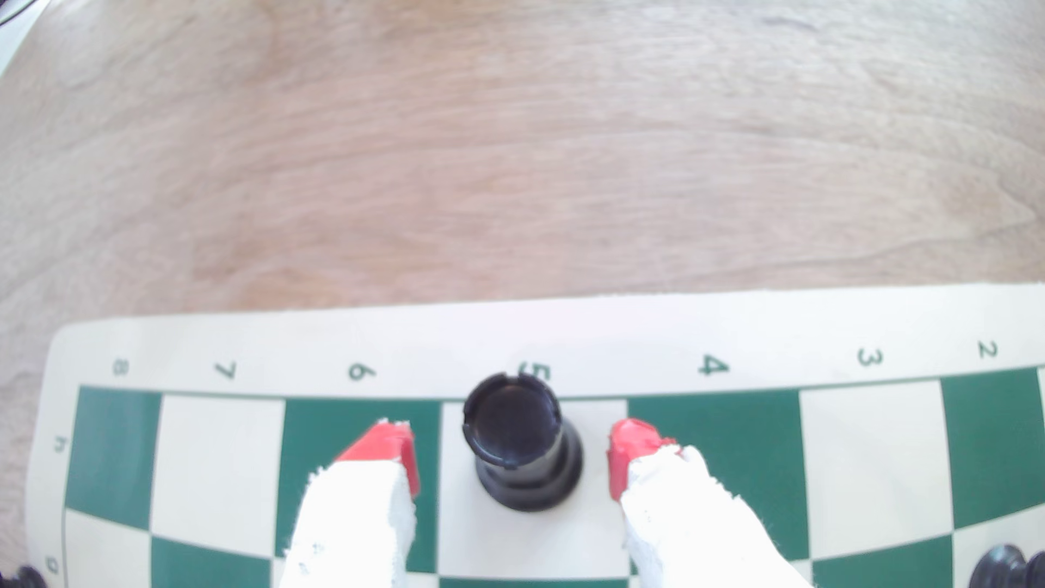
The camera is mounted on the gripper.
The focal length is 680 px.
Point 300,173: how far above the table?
about 0.0 cm
